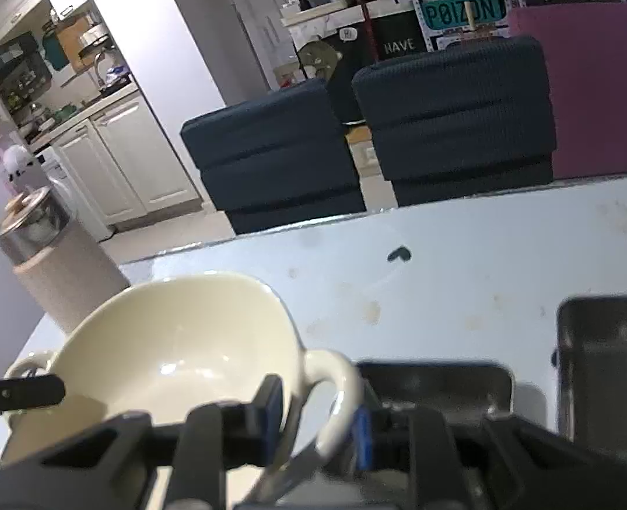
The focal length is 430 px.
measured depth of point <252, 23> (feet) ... 7.3
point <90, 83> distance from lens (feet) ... 8.6
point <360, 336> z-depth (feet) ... 1.4
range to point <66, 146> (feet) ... 8.1
